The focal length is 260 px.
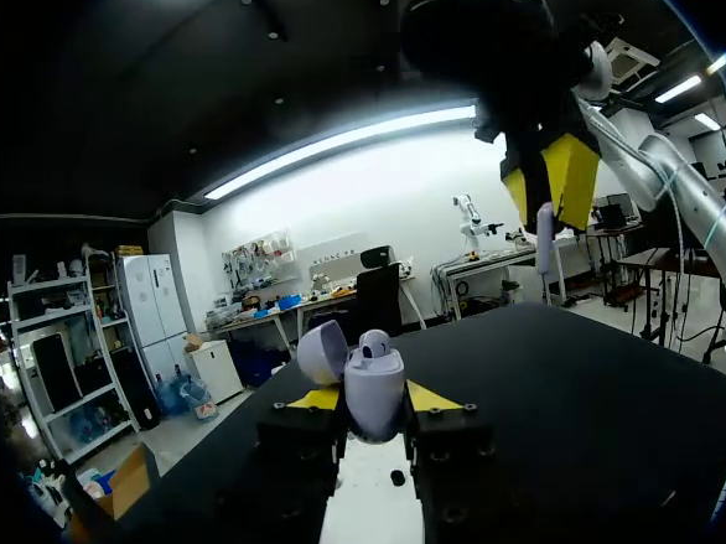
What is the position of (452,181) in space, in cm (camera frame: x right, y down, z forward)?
(107.7, -111.5, 292.3)

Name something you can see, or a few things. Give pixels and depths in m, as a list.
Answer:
- lavender earbud case (374,388): 0.088 m

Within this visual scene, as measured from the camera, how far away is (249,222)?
343.1 cm

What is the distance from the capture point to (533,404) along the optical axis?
21.7cm

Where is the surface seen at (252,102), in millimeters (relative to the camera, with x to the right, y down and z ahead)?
(-1367, -2062, 2473)

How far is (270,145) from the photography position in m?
2.940

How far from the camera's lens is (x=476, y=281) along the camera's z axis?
2.861 meters

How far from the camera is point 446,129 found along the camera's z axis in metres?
2.923

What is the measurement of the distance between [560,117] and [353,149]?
3.463m

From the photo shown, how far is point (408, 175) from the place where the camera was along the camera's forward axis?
9.953 feet

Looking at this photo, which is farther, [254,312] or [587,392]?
[254,312]

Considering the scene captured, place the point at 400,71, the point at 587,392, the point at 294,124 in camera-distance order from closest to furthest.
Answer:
the point at 587,392, the point at 400,71, the point at 294,124

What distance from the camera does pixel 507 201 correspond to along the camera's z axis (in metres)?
2.774

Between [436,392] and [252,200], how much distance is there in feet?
12.260

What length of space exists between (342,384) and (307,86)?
340.4 centimetres

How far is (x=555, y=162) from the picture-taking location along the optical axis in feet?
0.266

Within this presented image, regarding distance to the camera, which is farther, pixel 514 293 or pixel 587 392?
pixel 514 293

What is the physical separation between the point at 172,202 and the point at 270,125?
178.8 cm
